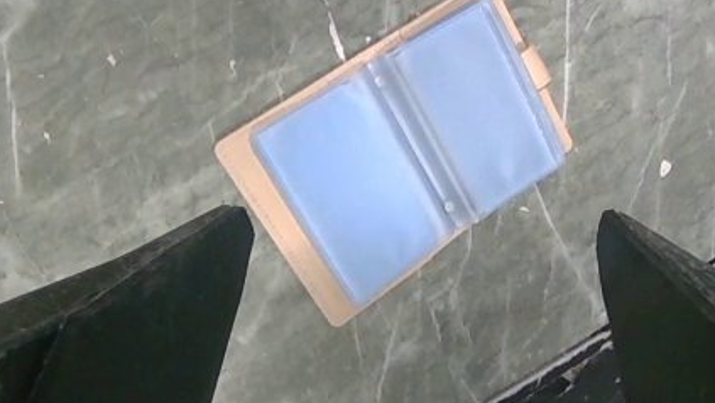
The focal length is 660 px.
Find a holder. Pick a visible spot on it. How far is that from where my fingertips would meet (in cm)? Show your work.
Where the fingertips would meet: at (453, 227), depth ≈ 14.9 cm
Holder: at (392, 148), depth ≈ 31.3 cm
Ahead = object depth - fingertip depth = 31.3 - 14.9 = 16.4 cm
Right of the fingertips ≈ -2.7 cm
Down from the fingertips ≈ -1.6 cm
Distance = √(ahead² + right² + down²) = √(16.4² + (-2.7)² + (-1.6)²) = 16.7 cm
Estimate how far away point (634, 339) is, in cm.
12.2
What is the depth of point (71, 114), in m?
0.259
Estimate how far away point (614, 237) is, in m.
0.138
